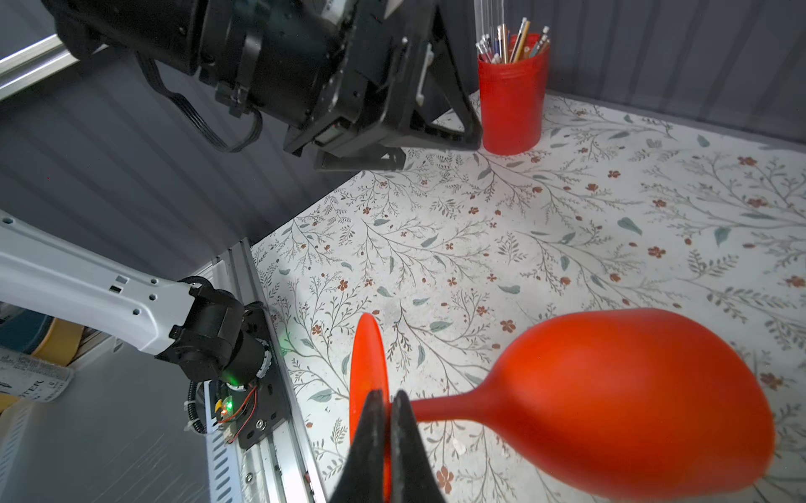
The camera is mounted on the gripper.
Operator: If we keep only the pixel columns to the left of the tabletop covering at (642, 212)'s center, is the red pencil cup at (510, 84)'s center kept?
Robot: yes
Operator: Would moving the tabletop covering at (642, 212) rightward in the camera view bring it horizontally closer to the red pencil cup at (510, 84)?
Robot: no
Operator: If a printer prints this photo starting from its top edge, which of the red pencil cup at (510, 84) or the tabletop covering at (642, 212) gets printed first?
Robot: the red pencil cup
